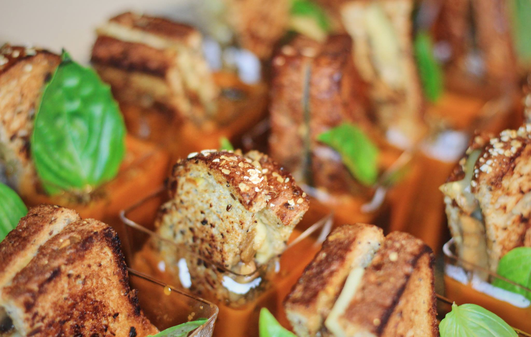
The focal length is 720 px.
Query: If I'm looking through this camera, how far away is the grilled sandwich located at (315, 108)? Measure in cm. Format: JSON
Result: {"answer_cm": 24.7}
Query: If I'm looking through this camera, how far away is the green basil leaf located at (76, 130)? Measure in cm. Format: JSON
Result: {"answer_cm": 22.2}
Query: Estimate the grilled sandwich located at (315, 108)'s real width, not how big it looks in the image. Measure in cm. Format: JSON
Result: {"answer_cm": 3.3}
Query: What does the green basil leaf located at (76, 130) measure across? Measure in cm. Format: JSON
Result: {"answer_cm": 2.8}
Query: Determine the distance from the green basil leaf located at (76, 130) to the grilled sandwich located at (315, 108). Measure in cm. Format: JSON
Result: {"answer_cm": 7.9}
